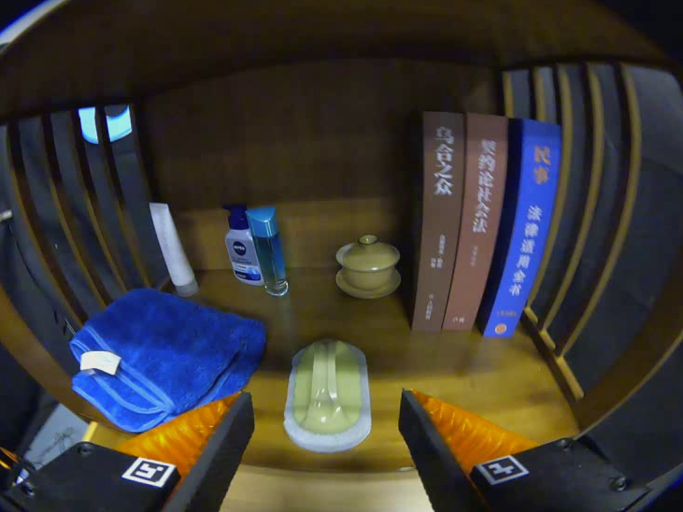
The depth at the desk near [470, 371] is 27 centimeters.
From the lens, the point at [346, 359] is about 25 centimeters away.
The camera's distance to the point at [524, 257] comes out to 26 centimeters.
